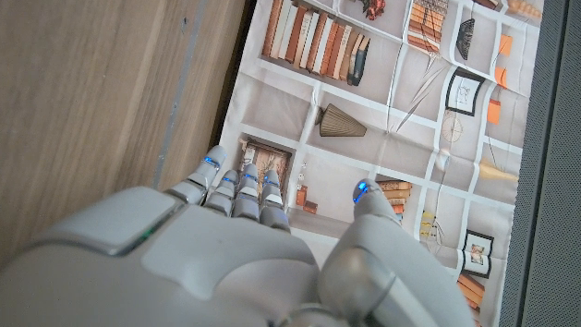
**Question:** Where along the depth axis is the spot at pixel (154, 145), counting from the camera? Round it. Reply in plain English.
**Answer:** I'd say 9 in.

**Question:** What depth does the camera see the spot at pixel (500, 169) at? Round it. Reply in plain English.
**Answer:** I'd estimate 24 in.

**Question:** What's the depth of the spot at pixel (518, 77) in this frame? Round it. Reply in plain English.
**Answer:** Around 25 in.

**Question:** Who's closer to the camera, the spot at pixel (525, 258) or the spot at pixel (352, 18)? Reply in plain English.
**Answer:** the spot at pixel (352, 18)

